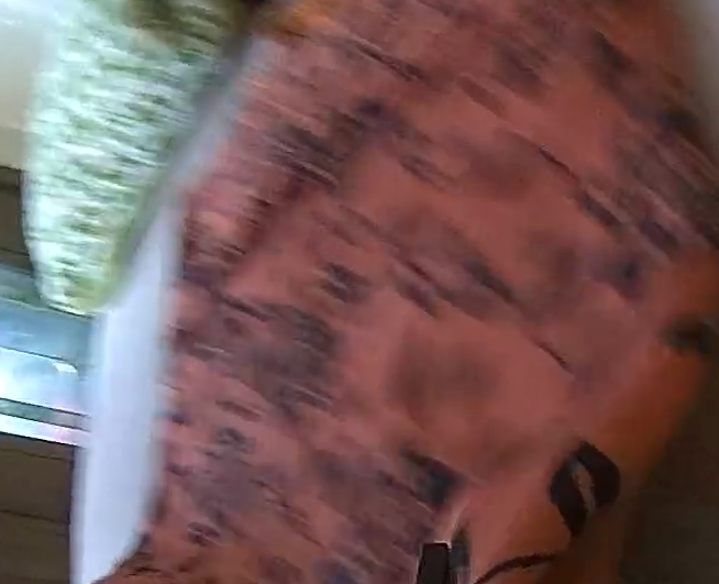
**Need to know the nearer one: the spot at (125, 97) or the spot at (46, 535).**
The spot at (125, 97) sits closer.

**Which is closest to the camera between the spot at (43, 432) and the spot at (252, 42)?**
The closer one is the spot at (252, 42).

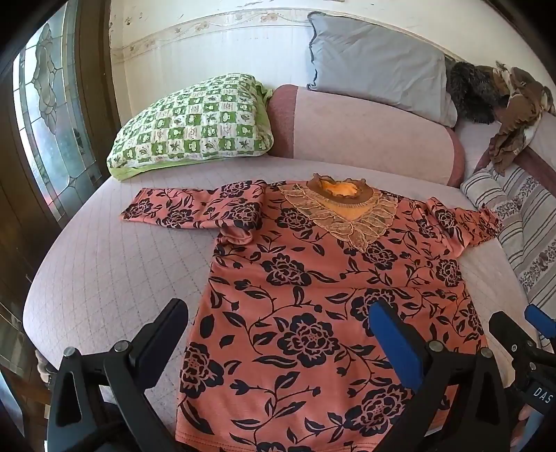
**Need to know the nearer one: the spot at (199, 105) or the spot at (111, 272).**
The spot at (111, 272) sits closer.

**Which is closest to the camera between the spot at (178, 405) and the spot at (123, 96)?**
The closer one is the spot at (178, 405).

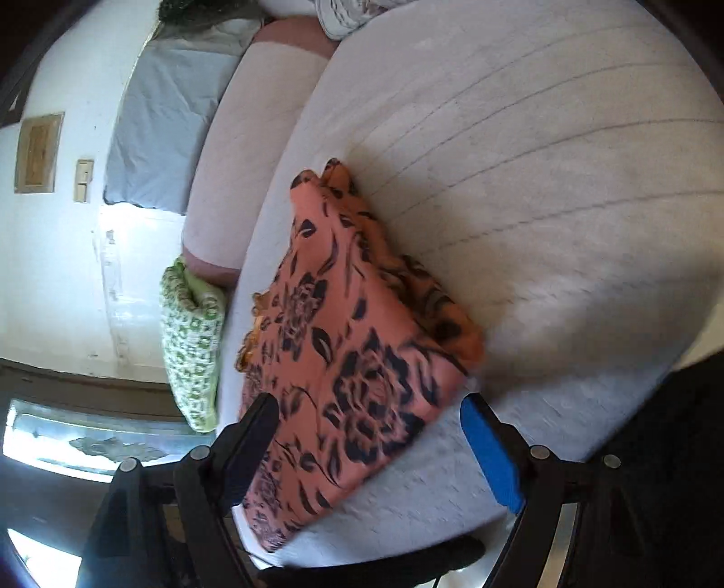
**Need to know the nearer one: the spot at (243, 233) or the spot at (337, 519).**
The spot at (337, 519) sits closer.

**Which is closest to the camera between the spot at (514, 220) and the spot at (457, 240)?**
The closer one is the spot at (514, 220).

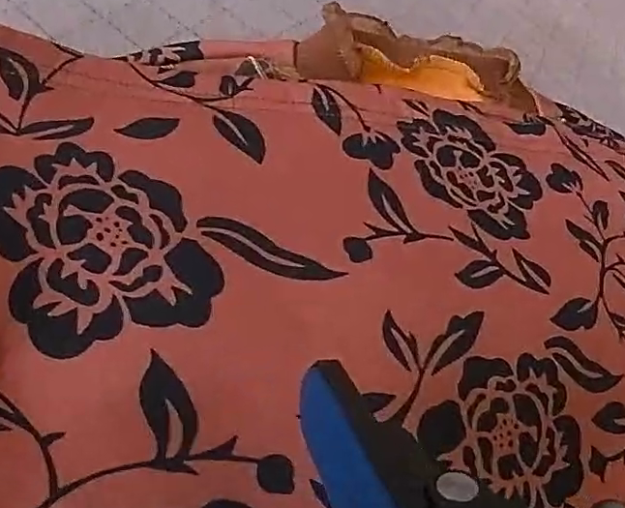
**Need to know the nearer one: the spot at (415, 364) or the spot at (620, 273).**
The spot at (415, 364) sits closer.

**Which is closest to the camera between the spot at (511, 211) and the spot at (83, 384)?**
The closer one is the spot at (83, 384).

